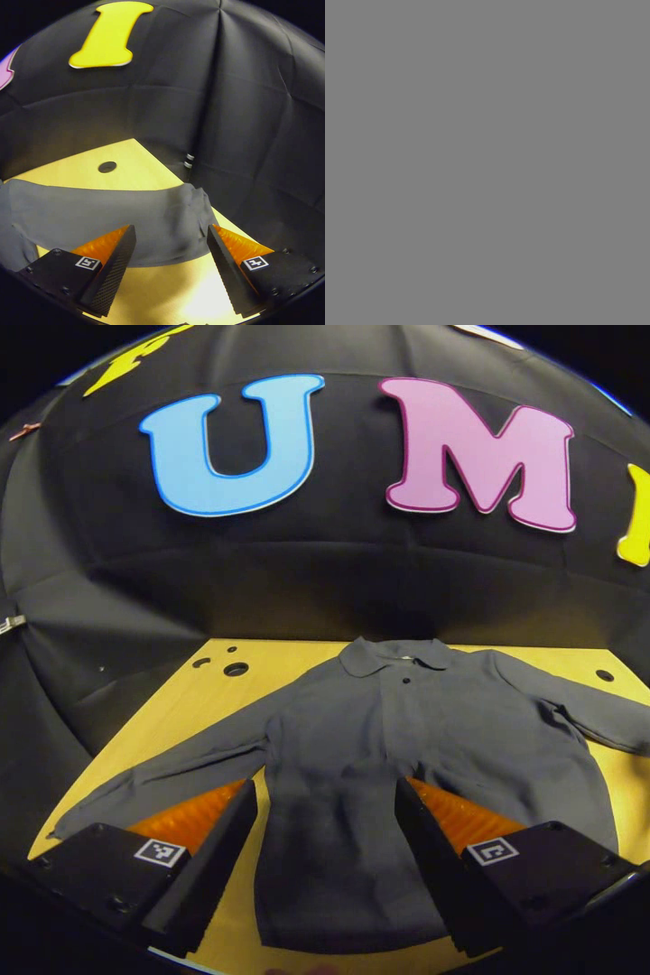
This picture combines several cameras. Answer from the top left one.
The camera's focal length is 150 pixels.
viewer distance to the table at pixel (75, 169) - 348 millimeters.
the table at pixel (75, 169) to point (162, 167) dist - 237 millimeters.
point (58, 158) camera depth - 385 millimeters.
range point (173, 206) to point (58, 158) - 399 millimeters.
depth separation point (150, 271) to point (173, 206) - 101 millimeters.
